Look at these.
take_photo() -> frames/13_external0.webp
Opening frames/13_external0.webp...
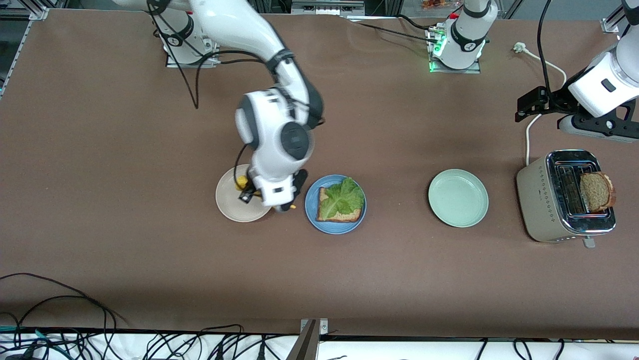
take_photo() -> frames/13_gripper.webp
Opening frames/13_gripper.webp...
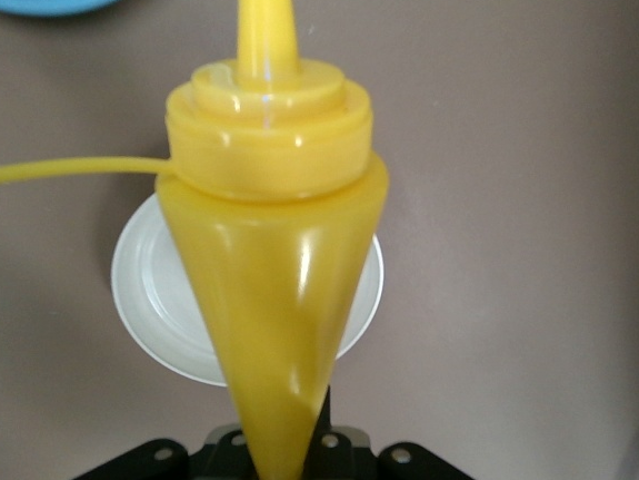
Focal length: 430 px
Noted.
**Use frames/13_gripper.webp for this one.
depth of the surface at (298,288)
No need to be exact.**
Around 6 inches

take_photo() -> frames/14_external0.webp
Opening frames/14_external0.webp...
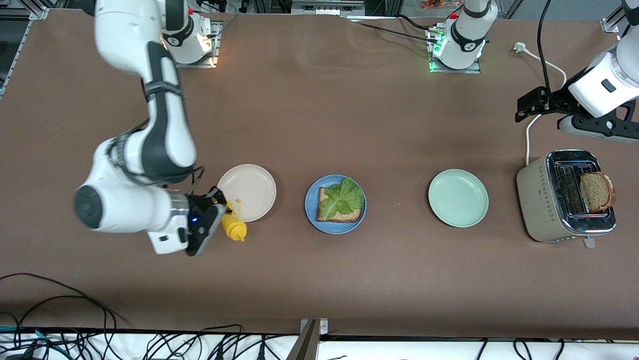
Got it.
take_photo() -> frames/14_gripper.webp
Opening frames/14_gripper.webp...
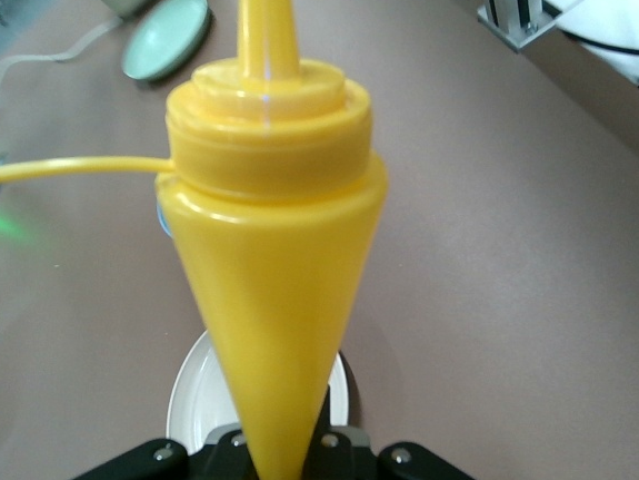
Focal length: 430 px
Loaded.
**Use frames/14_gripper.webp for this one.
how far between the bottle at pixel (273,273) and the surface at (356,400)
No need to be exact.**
Around 13 inches

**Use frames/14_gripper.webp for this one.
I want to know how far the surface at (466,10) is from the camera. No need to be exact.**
Around 19 inches

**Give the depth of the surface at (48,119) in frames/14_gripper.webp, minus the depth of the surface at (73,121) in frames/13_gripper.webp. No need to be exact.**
27 inches

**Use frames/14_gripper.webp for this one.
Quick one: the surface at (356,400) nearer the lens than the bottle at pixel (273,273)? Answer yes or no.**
No

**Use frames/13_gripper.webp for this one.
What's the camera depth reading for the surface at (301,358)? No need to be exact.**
Around 5 inches

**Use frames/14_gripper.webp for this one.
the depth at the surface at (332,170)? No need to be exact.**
Around 3 inches

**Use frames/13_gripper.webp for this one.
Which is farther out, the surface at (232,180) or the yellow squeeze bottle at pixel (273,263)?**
The surface at (232,180)

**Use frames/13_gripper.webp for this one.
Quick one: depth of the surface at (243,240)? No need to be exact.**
Around 6 inches

